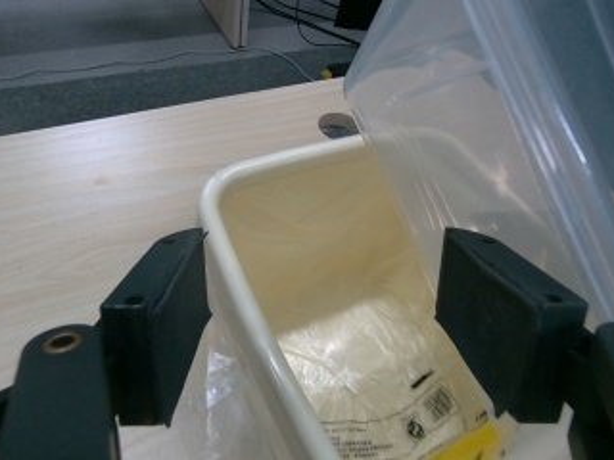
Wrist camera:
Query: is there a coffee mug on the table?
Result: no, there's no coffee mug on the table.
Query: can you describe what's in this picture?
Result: a dark two-fingered gripper is reaching over a cream-rimmed bin on a light wood table, with a clear plastic container tilted over its right side and grey carpet behind.
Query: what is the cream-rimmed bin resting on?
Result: it's resting on a light wood table.
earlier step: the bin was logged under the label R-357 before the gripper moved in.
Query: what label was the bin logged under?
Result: R-357
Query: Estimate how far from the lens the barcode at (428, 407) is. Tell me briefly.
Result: 29.0 centimeters.
